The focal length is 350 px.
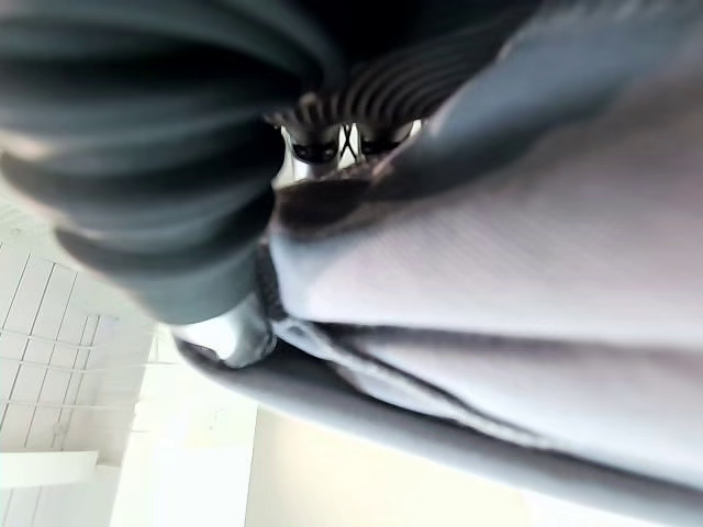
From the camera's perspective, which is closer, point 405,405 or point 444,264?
point 444,264

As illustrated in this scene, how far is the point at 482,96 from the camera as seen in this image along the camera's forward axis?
0.05 meters

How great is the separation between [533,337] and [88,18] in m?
0.08

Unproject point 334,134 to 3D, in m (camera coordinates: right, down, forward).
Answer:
(0.000, -0.044, 0.106)

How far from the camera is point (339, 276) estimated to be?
77 millimetres

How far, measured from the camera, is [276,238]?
82 millimetres

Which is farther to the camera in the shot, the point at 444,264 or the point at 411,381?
the point at 411,381

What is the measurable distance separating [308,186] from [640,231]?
6.3 centimetres

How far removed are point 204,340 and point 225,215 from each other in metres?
0.04

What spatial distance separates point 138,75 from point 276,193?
0.04 metres

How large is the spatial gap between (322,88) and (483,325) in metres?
0.06

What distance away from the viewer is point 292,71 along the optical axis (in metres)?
0.06

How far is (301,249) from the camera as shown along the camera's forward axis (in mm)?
78

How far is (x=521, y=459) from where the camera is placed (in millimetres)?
78

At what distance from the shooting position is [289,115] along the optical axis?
0.09 metres

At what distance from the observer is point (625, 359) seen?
56mm

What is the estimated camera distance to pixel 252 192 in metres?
0.07

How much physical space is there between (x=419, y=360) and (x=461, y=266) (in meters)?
0.03

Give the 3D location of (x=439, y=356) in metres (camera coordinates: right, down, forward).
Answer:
(0.023, 0.016, 0.076)

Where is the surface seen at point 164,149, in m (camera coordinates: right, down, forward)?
(-0.027, -0.021, 0.055)

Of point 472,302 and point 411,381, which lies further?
point 411,381
